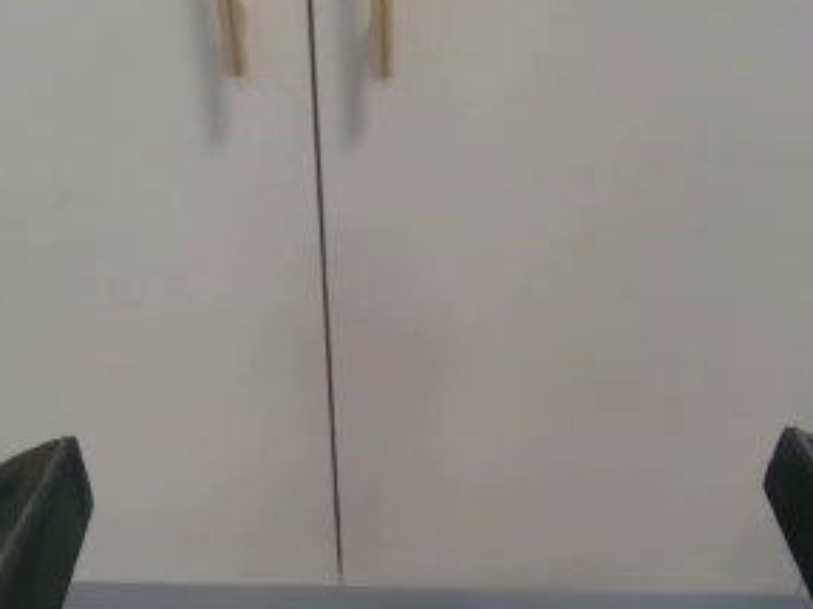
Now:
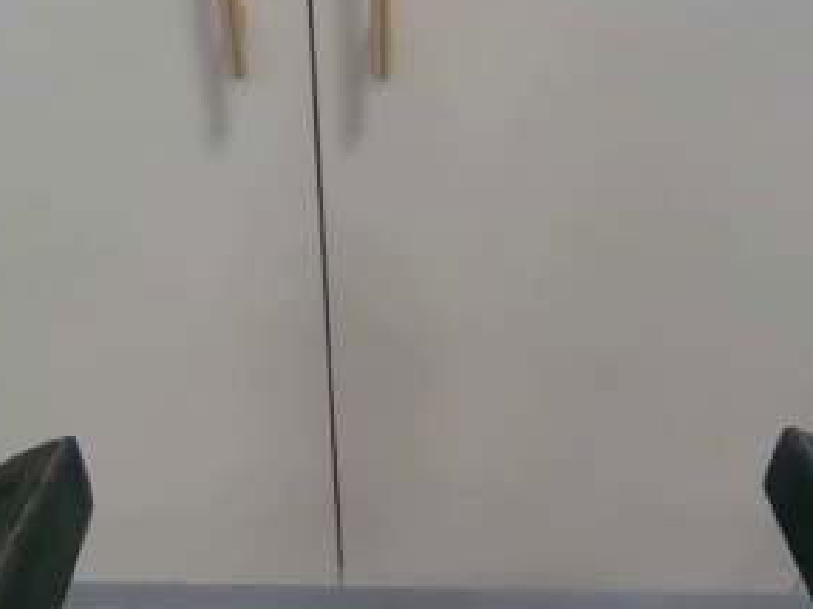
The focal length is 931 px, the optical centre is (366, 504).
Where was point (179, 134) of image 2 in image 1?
[178, 132]
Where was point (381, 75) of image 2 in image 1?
[382, 72]
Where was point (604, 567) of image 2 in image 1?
[605, 567]
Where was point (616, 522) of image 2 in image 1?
[617, 522]
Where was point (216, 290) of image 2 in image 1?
[215, 289]
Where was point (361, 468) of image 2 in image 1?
[361, 468]
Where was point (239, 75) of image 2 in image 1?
[238, 72]
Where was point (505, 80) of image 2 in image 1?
[507, 78]
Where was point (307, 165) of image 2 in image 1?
[307, 163]
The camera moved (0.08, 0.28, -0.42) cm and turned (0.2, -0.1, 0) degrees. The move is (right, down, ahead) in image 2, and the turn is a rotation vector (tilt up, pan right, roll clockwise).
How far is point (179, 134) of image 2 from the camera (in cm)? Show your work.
In image 1: (178, 132)
Lens distortion: small
With the camera's turn undone = (178, 132) rotated by (-0.2, 0.1, 0) degrees = (180, 136)
Shift in y = 136 - 134 = 2 px, too small to triangulate
Depth by eye: about 57.4 cm
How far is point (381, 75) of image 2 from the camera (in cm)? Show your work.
In image 1: (382, 72)
Lens distortion: small
With the camera's turn undone = (382, 72) rotated by (-0.2, 0.1, 0) degrees = (384, 76)
Shift in x = 384 - 381 = 3 px, too small to triangulate
Depth by eye: about 53.6 cm
